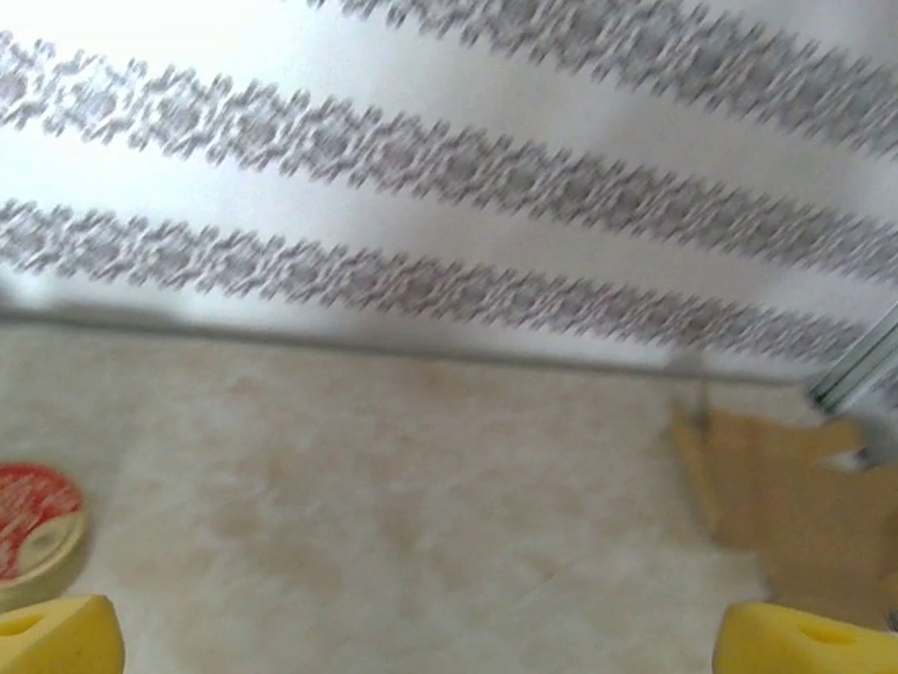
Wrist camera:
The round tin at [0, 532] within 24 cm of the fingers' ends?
No
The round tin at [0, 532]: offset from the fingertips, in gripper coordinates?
Left: 26.2 cm; down: 18.0 cm; forward: 25.2 cm
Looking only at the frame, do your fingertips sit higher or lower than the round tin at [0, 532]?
Lower
